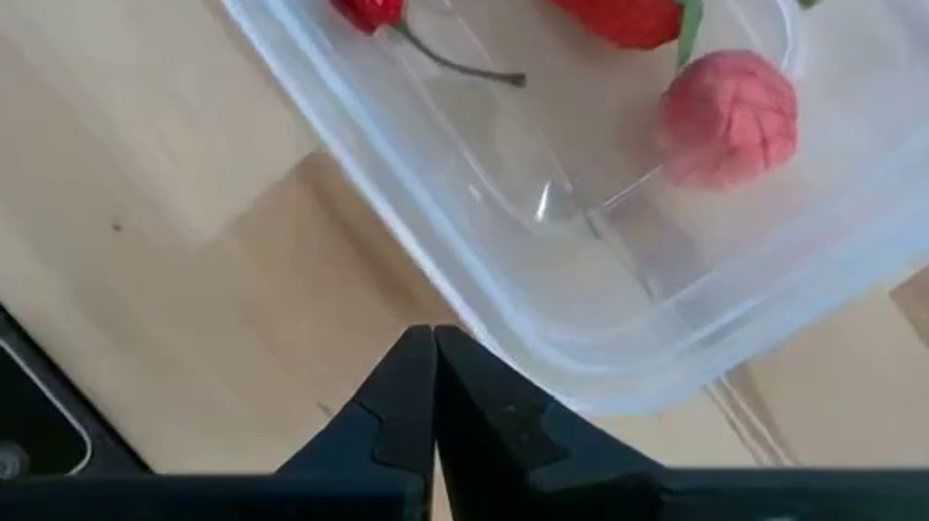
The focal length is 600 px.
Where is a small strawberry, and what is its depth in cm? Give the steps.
Pixel: (726, 130)
Edges: (727, 52), (727, 187)
Apparent size = 187 - 52 = 135 px
Real size ≈ 3.0 cm
Distance = focal length × real size / apparent size = 600 × 3.0 / 135 = 13.3 cm
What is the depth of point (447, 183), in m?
0.15
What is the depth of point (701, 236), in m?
0.15
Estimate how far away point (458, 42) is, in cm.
14.9
